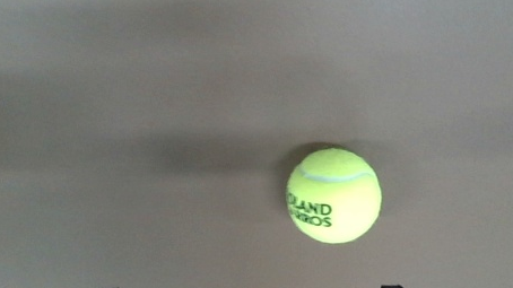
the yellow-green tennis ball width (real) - 65 mm
